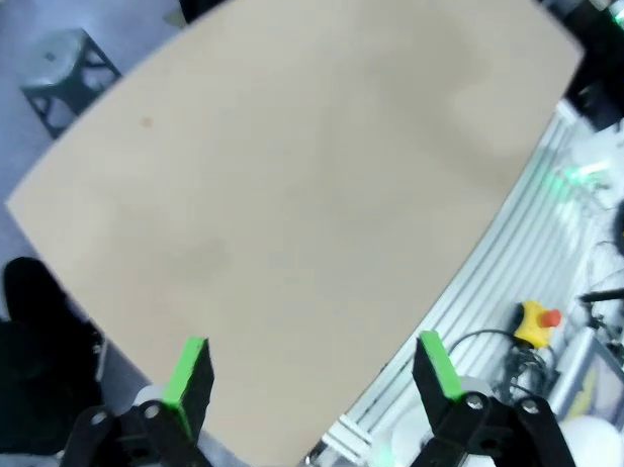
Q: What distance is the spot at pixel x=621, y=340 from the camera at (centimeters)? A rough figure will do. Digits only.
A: 67
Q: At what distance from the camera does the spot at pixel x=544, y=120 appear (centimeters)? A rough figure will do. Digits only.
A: 63
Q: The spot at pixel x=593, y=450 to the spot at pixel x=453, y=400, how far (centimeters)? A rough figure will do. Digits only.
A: 36
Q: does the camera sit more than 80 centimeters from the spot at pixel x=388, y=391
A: no
